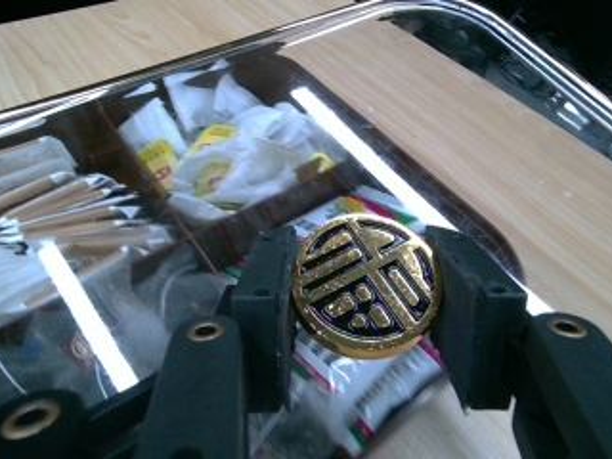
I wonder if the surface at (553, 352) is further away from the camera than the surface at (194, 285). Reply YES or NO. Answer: NO
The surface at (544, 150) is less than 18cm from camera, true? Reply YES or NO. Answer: NO
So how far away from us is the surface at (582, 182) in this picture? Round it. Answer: 33cm
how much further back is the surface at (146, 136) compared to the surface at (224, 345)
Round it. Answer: 20cm
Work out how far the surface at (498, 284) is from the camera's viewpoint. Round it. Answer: 7cm
